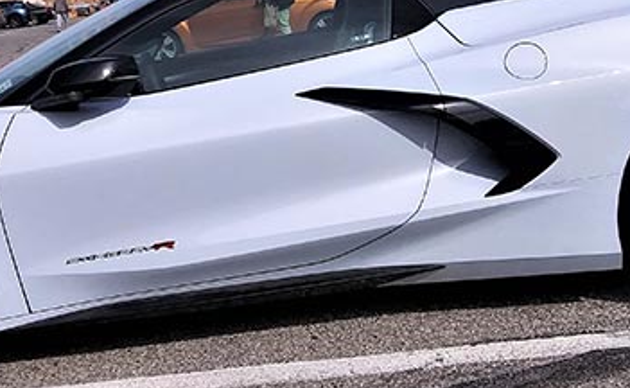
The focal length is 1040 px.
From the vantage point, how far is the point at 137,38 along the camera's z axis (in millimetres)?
3829

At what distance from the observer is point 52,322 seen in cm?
366

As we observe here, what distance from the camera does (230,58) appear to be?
3822 millimetres

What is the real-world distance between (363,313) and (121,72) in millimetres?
1377

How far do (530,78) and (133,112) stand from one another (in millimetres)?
1447

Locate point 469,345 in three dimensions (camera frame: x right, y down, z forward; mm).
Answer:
(548, 538, 3792)

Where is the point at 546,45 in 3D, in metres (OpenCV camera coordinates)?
(0.86, -0.55, 3.88)

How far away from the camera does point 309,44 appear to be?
3.86 metres

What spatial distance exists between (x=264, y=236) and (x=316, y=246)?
192 millimetres

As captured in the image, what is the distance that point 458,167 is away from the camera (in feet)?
12.5

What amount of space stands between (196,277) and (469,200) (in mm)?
1019

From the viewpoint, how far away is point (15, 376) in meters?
3.74

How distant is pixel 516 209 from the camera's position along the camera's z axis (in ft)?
12.6

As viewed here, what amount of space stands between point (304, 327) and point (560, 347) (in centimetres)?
96

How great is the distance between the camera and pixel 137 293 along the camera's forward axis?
3673 mm

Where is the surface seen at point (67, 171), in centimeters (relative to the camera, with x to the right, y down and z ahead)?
(-86, -8, 355)

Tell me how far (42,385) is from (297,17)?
1.63 meters

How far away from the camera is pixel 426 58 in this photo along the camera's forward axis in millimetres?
3828
